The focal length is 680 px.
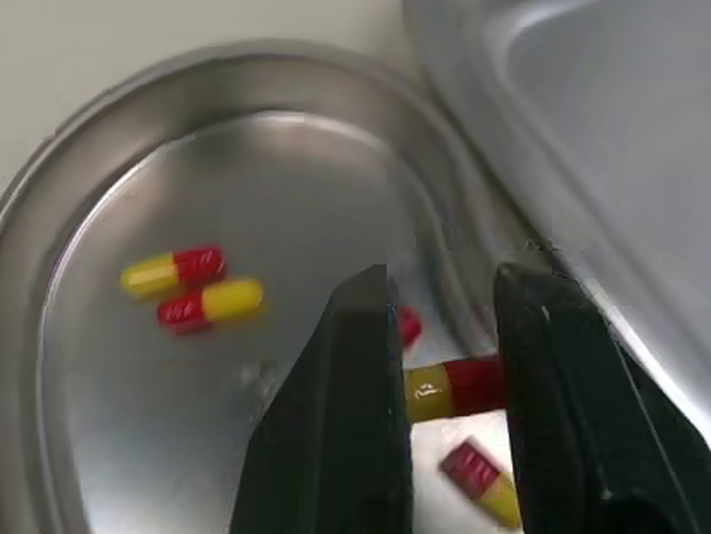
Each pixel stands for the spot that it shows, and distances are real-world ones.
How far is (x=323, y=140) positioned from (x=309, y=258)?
0.100ft

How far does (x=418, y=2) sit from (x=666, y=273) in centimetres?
9.0

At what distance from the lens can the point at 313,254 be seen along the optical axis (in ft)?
0.533

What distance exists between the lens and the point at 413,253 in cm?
15.8

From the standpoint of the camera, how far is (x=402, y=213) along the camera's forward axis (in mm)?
162

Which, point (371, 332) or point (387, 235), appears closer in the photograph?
point (371, 332)

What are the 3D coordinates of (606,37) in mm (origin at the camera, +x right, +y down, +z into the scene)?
(74, -68, 193)

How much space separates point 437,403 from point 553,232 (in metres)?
0.065

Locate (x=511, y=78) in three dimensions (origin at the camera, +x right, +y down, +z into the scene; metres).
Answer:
(0.043, -0.052, 0.184)

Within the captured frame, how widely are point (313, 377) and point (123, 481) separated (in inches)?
3.45

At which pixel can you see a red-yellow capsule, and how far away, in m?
[453,387], 0.090 m

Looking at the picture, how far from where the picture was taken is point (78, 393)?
14.9 cm

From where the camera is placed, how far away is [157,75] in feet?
0.527

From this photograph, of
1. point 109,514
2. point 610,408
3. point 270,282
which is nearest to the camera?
point 610,408

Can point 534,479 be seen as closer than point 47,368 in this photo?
Yes

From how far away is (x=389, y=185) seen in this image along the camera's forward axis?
165mm

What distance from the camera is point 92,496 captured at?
141 millimetres

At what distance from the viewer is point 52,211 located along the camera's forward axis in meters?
0.153
